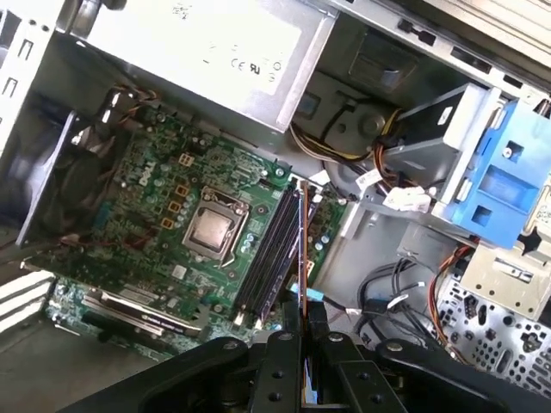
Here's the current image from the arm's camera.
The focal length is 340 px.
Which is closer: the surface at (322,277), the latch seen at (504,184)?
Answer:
The latch seen at (504,184) is nearer.
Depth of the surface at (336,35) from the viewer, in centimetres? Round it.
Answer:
24 cm or so.
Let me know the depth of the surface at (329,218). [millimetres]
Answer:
361 mm, roughly.
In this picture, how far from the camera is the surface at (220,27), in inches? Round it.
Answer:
Somewhere near 8 in.
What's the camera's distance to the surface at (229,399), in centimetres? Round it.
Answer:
Estimated at 10 cm.
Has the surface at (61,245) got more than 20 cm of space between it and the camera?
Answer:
Yes.
